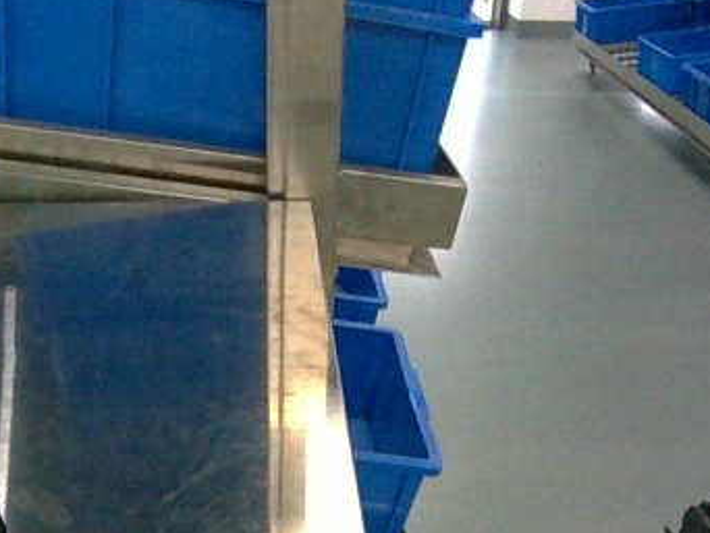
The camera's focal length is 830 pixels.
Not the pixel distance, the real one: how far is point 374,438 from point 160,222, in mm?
The estimated distance from point 160,222 to point 374,438 is 696 mm.

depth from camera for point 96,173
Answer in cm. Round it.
The depth of point 96,173 is 76 cm.

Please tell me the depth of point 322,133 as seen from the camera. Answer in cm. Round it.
Measured from the camera, point 322,133 is 74 cm away.

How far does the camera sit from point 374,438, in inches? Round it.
Looking through the camera, point 374,438 is about 51 in away.

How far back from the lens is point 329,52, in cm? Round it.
Point 329,52 sits 71 cm from the camera.

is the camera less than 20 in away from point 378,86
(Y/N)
N

